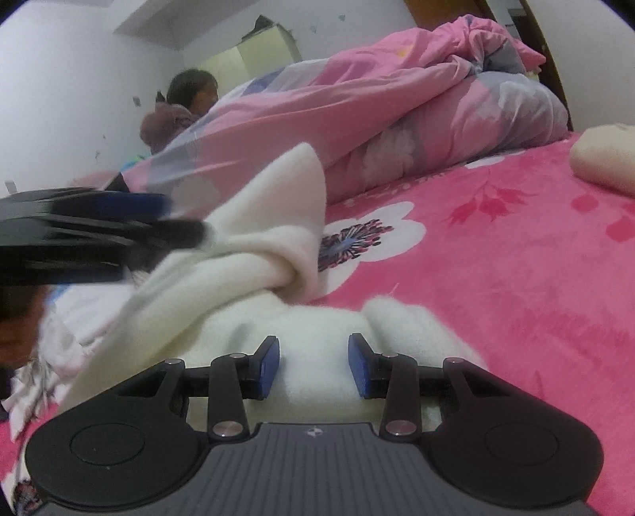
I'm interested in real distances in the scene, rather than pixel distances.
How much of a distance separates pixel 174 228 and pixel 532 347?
0.662ft

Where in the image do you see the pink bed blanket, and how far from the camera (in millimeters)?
(495, 278), 194 millimeters

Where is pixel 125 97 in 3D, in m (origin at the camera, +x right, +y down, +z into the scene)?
(-1.344, -1.237, 1.492)

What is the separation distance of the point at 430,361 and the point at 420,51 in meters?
0.657

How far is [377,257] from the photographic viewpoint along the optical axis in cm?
32.6

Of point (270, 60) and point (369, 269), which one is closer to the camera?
point (369, 269)

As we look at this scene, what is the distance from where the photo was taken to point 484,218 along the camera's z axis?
29.5 cm

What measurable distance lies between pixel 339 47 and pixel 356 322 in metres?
2.565

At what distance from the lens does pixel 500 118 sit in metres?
0.458

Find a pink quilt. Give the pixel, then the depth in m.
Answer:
(377, 115), 0.467 m

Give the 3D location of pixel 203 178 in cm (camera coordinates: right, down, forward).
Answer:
(-20.2, -16.8, 48.6)

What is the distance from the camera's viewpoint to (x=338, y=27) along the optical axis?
5.969ft

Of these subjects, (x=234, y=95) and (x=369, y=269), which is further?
(x=234, y=95)

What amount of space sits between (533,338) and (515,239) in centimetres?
13.8

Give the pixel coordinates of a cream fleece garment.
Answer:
(254, 254)

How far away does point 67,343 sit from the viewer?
312 millimetres

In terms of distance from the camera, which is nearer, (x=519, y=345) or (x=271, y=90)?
(x=519, y=345)

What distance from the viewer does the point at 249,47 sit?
1699mm

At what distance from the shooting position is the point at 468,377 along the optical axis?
78 mm

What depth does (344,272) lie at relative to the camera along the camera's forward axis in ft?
1.062
